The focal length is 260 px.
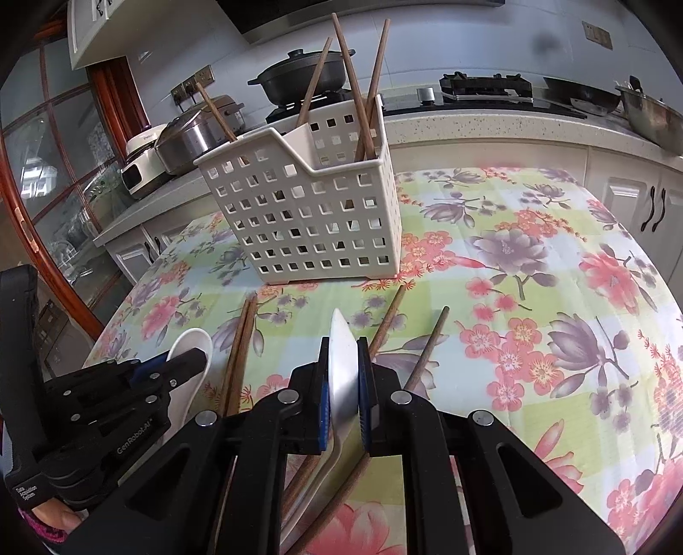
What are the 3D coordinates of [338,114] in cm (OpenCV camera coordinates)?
(-0.4, -15.3, 20.4)

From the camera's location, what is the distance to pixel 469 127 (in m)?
0.32

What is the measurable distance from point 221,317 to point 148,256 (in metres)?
0.71

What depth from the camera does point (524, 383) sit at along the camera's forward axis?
0.427 ft

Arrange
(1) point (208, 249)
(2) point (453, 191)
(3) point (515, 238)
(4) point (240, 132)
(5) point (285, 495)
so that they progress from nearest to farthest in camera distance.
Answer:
(5) point (285, 495) → (3) point (515, 238) → (2) point (453, 191) → (1) point (208, 249) → (4) point (240, 132)

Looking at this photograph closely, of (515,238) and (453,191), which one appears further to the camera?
(453,191)

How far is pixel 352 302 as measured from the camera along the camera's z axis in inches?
8.81

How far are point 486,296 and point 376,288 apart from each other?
95 millimetres

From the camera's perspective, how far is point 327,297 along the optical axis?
0.24 metres

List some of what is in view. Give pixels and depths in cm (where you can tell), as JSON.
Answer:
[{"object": "floral cloth", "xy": [533, 278], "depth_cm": 18.6}, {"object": "pale rice paddle", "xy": [341, 366], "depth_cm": 9.6}, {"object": "cream perforated utensil basket", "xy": [307, 205], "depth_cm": 19.3}, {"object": "steel bowl", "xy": [653, 115]}]

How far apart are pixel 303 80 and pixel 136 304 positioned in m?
0.59

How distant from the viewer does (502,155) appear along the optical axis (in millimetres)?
344

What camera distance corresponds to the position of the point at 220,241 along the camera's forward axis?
1.332 feet

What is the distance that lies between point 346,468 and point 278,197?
0.20 m

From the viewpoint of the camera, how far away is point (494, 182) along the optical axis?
0.33 meters

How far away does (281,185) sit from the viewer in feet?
0.61

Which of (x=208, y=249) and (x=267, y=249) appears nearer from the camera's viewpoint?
(x=267, y=249)

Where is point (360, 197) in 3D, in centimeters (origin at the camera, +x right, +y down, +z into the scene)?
(1.3, -6.1, 18.0)
